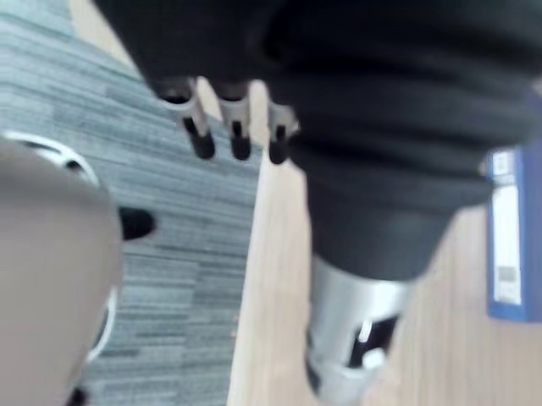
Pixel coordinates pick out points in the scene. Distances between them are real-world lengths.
**Question:** Say how far the spot at pixel x=345, y=237 is from the spot at pixel x=272, y=257.
**Answer:** 52.0 cm.

**Question:** How much distance separates the camera from the spot at pixel x=182, y=381?
**Answer:** 53.3 cm.

**Question:** Check: the spot at pixel x=345, y=237 nearer than 3.8 cm to camera? Write 1 for yes and 0 for no.
**Answer:** 0

**Question:** how far apart the spot at pixel x=251, y=380 and the spot at pixel x=182, y=381
**Answer:** 14.4 cm.

